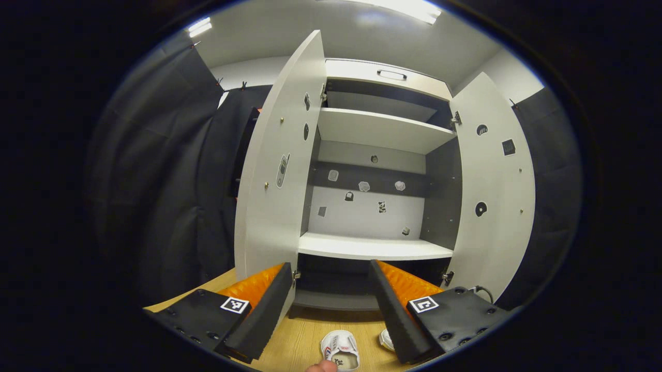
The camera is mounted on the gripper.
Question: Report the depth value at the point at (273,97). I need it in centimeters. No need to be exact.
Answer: About 17 cm.

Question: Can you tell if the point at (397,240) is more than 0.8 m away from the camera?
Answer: Nope.

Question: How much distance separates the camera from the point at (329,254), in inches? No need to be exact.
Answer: 16 in or so.

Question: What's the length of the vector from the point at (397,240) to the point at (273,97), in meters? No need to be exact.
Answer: roughly 0.67 m

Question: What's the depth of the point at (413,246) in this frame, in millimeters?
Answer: Its depth is about 496 mm.

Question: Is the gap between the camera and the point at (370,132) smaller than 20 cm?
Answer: Nope.

